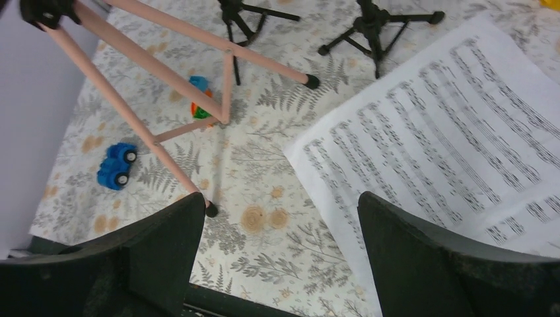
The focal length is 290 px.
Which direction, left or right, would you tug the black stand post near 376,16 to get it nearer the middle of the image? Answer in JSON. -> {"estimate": "left"}
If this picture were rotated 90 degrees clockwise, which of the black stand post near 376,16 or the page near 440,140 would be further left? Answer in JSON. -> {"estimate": "the page"}
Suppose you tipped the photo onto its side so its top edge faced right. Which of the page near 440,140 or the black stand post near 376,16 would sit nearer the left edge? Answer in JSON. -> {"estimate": "the page"}
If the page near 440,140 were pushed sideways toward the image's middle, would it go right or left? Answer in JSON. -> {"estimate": "left"}
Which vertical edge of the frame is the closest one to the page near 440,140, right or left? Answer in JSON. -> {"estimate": "right"}
